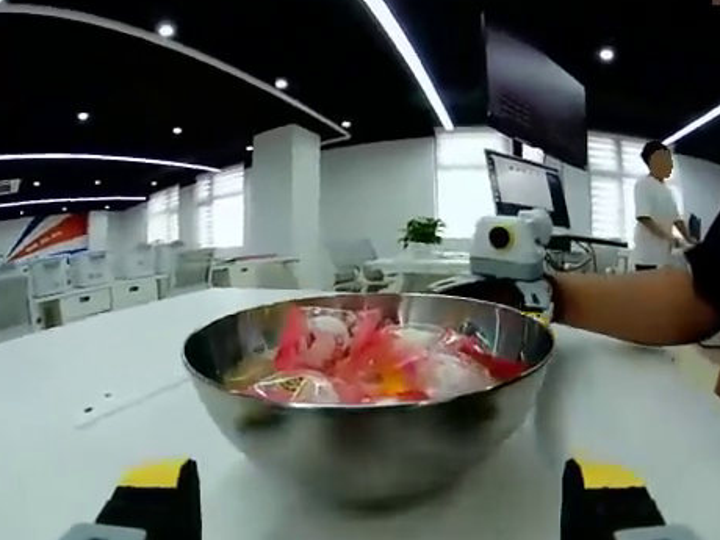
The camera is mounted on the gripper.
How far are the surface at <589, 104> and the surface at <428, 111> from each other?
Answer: Roughly 223.7 centimeters.
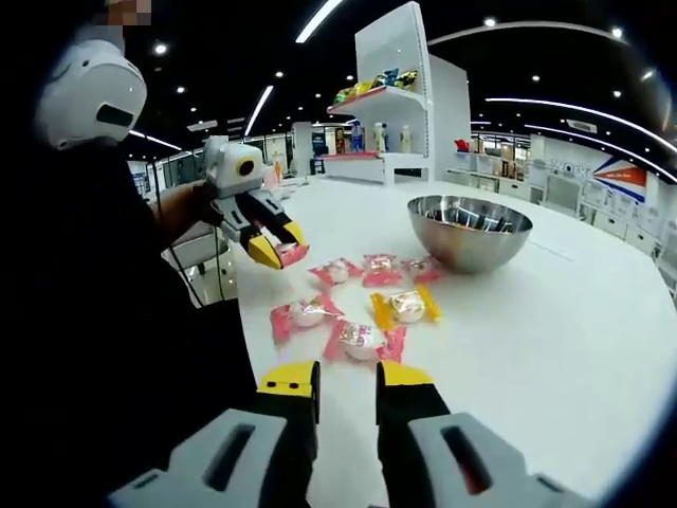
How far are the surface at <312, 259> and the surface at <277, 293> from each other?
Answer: Roughly 10.2 centimeters.
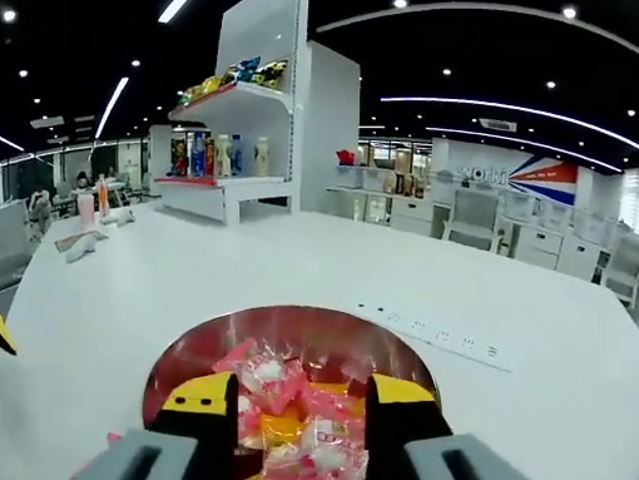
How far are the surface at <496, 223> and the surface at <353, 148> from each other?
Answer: Roughly 219.5 centimeters.
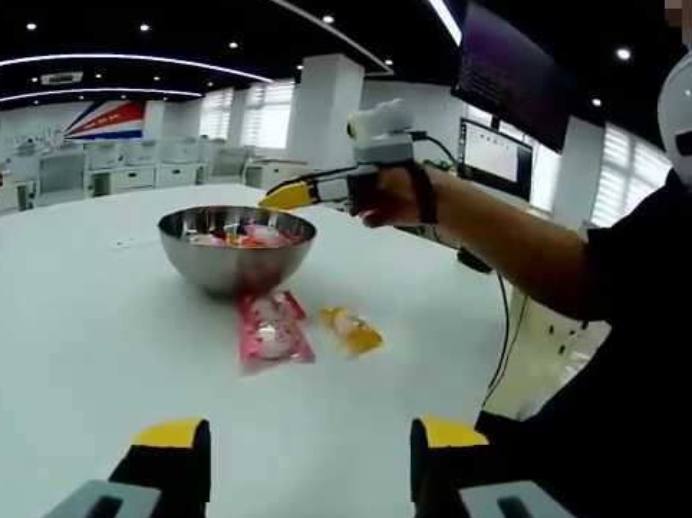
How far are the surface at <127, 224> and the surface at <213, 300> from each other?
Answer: Roughly 42.0 centimeters.
